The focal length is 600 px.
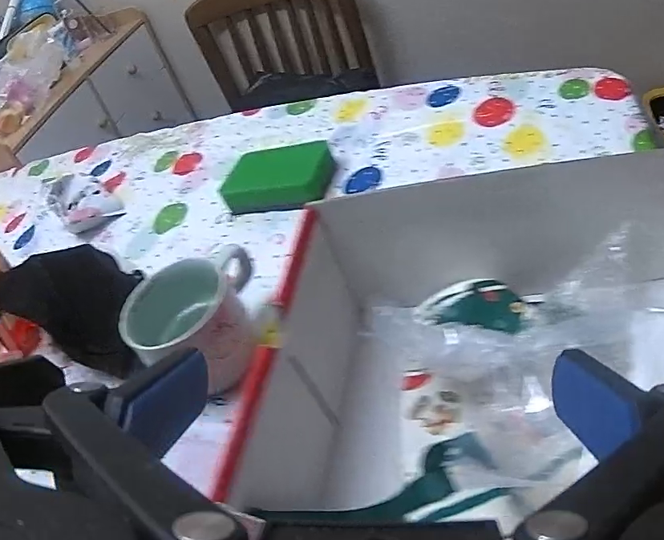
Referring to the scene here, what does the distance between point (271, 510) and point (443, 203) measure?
0.645ft

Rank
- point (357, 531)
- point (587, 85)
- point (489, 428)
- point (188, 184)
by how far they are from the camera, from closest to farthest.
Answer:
point (357, 531) < point (489, 428) < point (587, 85) < point (188, 184)

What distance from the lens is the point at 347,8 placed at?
1.128 meters

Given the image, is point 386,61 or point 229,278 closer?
point 229,278

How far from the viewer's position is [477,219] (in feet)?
1.140

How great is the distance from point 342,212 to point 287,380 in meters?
0.113

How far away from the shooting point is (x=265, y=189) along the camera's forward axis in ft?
1.779

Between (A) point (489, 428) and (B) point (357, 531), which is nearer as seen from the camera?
(B) point (357, 531)

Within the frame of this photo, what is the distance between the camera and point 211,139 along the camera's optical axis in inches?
28.18

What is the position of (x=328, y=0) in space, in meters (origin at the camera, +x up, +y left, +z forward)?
(0.564, 0.015, 1.169)

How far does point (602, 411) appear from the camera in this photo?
0.369ft

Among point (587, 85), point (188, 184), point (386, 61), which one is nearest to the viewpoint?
point (587, 85)

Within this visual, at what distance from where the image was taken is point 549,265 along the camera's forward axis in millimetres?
360

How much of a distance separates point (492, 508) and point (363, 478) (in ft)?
0.295

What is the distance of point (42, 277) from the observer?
50.3cm

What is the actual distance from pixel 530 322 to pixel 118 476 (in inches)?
11.54

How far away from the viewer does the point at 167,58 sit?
1402mm

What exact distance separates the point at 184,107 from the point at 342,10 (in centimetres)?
53.4

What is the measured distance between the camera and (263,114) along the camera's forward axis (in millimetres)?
717

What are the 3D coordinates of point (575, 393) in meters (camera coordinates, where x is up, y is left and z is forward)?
(-0.029, -0.054, 0.125)

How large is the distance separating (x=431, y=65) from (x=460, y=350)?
112.6 cm

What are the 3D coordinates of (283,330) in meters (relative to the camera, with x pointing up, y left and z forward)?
(-0.032, 0.025, 0.311)
